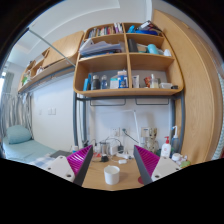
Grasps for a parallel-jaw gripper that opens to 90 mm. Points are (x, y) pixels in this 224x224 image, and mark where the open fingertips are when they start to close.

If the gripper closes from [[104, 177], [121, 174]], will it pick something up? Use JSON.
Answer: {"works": true}

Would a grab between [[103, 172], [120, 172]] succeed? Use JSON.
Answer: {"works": true}

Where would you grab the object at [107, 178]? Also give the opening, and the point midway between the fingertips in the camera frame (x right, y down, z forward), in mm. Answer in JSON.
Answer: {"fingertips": [[102, 173], [120, 173]], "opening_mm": 90, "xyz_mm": [-2, 308, 353]}

